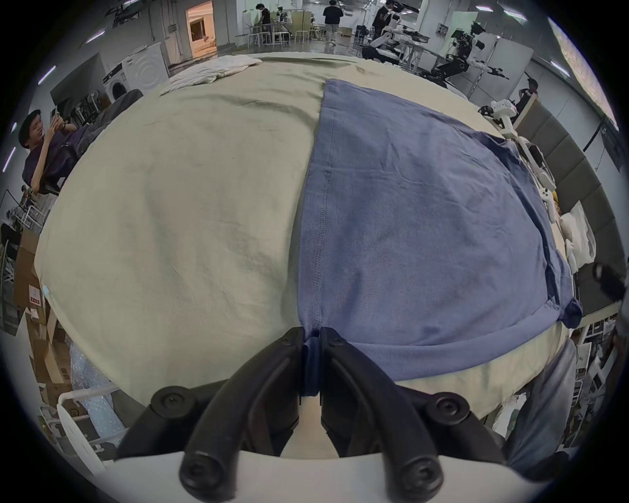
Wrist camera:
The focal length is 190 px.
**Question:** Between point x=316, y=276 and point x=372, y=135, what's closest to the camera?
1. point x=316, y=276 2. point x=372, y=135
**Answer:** 1.

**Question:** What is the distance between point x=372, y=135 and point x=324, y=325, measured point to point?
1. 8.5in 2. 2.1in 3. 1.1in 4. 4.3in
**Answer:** 1.

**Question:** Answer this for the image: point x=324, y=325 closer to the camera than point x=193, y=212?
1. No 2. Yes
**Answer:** 2.

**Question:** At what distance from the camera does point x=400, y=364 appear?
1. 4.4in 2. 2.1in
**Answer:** 1.

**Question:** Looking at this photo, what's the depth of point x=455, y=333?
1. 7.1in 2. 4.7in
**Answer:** 2.

